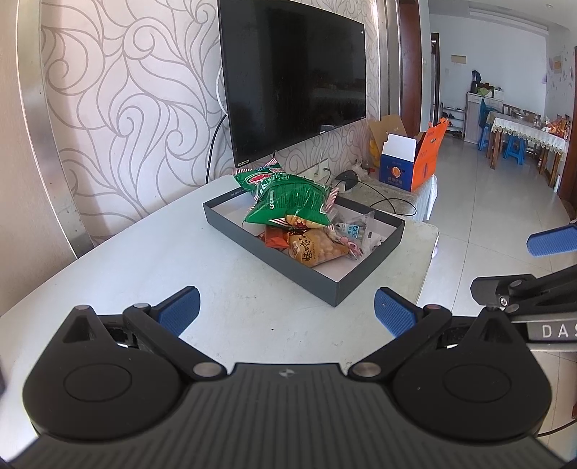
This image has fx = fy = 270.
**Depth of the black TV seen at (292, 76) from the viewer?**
around 32.0 in

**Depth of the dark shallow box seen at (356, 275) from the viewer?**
around 12.3 in

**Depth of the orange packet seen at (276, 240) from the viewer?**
around 13.7 in

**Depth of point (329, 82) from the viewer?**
around 39.1 in

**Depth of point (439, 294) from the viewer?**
around 54.5 in

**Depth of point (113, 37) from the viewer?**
around 16.1 in

